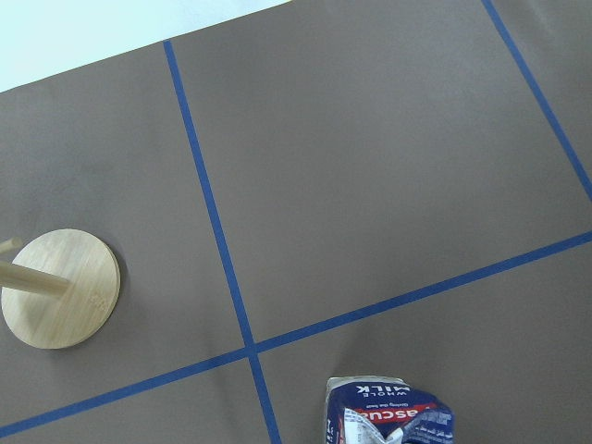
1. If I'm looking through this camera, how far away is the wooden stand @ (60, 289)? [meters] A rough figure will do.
0.45
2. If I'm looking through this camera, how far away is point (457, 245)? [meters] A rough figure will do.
0.46
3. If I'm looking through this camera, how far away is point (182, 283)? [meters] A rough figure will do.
0.47
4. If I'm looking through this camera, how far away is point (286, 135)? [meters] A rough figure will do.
0.51
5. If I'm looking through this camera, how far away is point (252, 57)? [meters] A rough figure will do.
0.54
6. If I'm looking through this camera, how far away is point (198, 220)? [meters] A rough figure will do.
0.49
